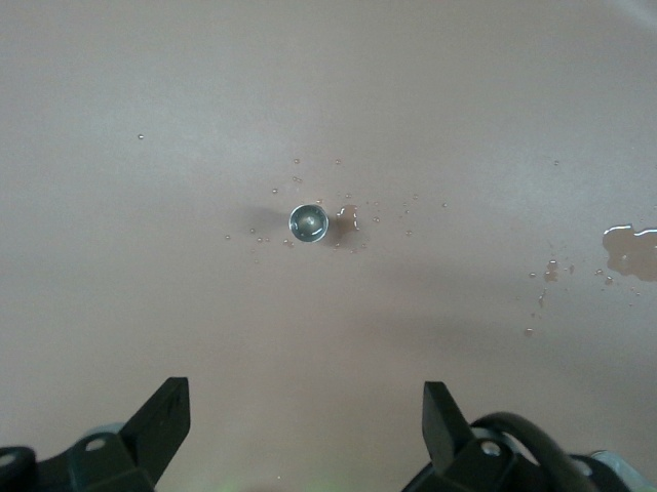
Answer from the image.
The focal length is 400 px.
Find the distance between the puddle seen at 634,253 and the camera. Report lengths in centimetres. 61.8 centimetres.
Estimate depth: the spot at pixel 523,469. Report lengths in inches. Estimated at 3.9 inches.
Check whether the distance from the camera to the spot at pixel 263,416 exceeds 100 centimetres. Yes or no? No
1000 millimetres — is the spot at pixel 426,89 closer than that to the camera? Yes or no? Yes
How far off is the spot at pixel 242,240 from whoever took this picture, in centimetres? 61.3 centimetres or so.
